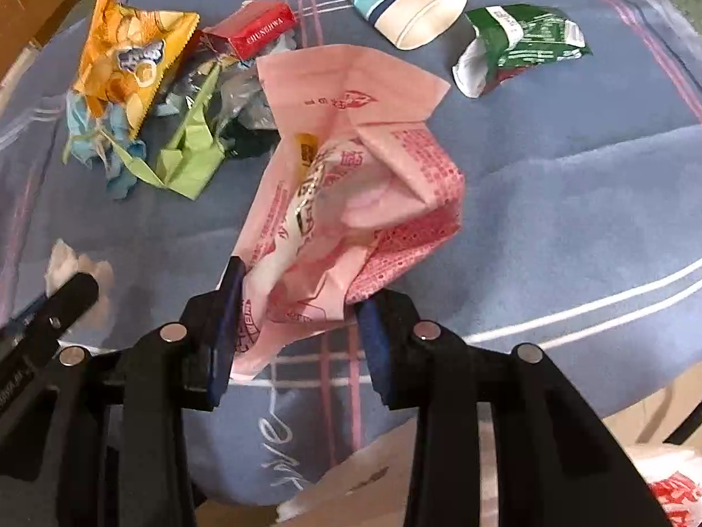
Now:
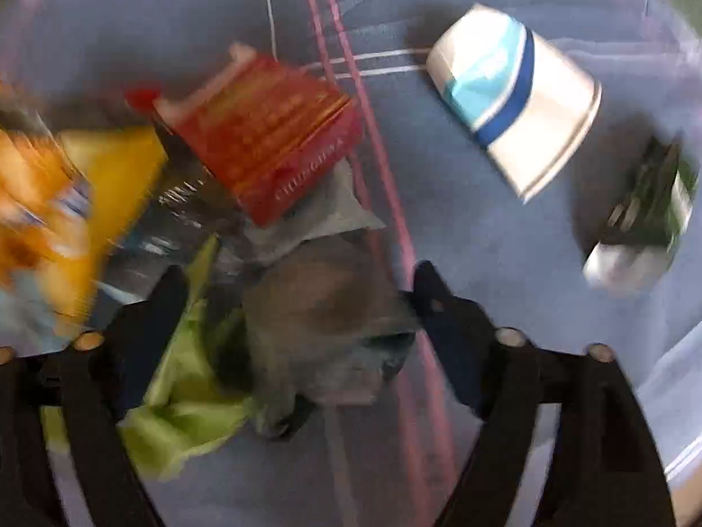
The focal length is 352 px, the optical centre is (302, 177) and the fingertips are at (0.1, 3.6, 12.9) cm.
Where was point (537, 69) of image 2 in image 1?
out of view
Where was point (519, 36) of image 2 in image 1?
out of view
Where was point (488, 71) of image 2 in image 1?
out of view
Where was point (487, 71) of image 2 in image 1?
out of view
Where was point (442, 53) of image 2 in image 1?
out of view
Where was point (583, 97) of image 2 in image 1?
out of view
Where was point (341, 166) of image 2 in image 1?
[284, 34]
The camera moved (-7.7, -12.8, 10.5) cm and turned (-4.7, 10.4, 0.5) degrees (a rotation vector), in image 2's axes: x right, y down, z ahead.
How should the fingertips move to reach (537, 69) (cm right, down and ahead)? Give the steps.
In image 1: out of view, so can't triangulate
Estimated depth ~ 14.1 cm
Right of the camera ~ 11.8 cm
Down from the camera ~ -5.4 cm
Offset = (right, down, depth) - fingertips = (11.8, -5.4, 14.1) - (0.1, 3.6, 12.9) = (11.7, -9.0, 1.2) cm
Between the fingers? no
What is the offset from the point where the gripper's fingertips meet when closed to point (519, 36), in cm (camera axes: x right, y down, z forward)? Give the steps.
In image 1: out of view, so can't triangulate
Estimated depth ~ 14.3 cm
Right of the camera ~ 11.0 cm
Down from the camera ~ -7.1 cm
Offset = (right, down, depth) - fingertips = (11.0, -7.1, 14.3) - (0.1, 3.6, 12.9) = (10.9, -10.7, 1.4) cm
Between the fingers? no
